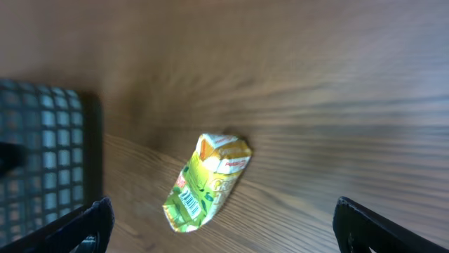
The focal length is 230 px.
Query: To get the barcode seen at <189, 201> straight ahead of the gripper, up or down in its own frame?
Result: down
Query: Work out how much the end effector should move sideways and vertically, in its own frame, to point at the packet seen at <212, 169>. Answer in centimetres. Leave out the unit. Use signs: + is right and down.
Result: -1.1, 7.1
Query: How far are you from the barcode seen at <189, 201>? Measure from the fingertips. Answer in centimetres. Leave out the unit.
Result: 18.6
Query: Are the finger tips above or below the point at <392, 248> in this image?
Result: above
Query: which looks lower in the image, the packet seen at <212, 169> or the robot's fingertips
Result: the robot's fingertips
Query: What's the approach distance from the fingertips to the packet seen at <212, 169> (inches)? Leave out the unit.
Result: 5.0
